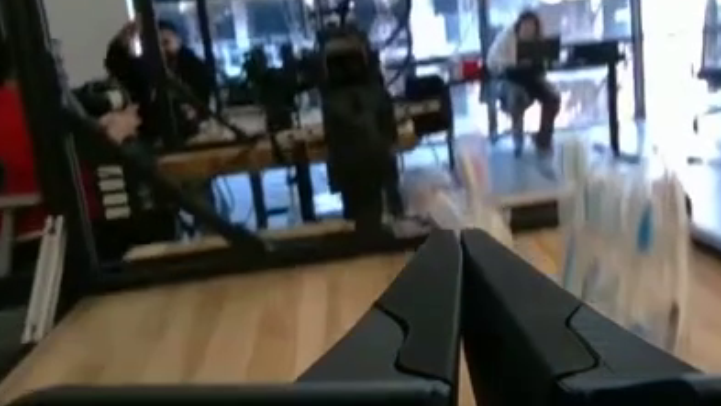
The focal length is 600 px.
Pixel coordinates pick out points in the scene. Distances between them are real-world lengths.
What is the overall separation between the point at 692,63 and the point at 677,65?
10.7 centimetres

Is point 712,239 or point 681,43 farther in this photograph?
point 681,43

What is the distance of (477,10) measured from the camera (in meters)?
4.120

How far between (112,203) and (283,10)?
8.333ft

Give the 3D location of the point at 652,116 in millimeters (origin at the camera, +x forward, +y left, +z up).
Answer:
(4294, -2198, 645)

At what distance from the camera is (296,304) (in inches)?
26.05

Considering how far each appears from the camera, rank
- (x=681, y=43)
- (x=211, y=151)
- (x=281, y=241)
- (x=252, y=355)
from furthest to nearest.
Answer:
(x=681, y=43) > (x=211, y=151) > (x=281, y=241) > (x=252, y=355)

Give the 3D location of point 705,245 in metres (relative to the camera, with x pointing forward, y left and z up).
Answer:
(0.638, -0.384, -0.048)

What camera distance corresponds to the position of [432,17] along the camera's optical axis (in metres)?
4.172

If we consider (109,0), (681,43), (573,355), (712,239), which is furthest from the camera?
(681,43)

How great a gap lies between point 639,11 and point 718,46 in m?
0.602

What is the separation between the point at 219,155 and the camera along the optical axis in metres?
1.733

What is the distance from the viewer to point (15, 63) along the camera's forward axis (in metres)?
0.685

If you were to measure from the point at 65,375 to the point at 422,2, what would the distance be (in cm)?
394.3

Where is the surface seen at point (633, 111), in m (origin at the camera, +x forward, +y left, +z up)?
(4.282, -2.049, 0.684)

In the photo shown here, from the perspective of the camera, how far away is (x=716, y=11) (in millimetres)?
3943

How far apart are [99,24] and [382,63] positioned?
3436 mm

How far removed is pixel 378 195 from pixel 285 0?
138.03 inches

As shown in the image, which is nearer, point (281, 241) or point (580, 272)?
point (580, 272)

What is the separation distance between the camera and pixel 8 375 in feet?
1.960

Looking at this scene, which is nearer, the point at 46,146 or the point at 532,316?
the point at 532,316

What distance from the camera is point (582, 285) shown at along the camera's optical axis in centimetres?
34.3

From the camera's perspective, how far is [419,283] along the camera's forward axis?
82mm
